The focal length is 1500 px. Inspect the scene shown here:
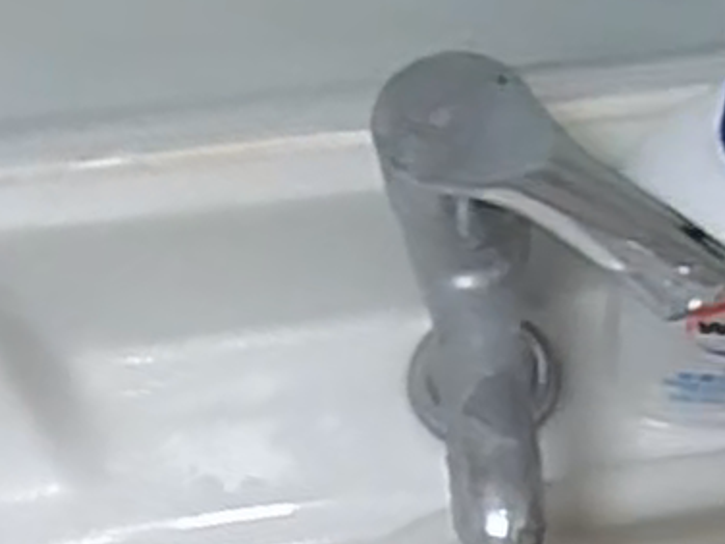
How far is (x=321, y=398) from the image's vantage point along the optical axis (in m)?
0.573

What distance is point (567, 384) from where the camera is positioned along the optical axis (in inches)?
22.26

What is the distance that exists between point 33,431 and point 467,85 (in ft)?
0.772

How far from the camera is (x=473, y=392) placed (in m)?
0.437

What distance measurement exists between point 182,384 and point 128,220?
0.064 m

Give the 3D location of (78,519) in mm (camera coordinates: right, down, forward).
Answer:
(-106, 93, 568)

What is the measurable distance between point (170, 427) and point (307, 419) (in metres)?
0.051

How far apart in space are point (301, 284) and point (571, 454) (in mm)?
120

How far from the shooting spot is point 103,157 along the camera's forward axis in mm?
541

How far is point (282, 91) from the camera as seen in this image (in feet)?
1.745

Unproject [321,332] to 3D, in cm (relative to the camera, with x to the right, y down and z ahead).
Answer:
(-1.6, 2.3, 57.4)

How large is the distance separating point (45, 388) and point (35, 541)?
0.186 feet

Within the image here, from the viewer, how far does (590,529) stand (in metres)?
0.522

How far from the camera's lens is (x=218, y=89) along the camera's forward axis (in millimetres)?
529

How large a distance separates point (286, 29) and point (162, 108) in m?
0.050

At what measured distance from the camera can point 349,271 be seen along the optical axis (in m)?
0.572

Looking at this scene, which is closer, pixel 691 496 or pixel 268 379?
pixel 691 496

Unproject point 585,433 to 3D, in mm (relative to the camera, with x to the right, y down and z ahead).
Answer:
(84, 60, 559)

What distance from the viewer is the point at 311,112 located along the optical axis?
0.537m
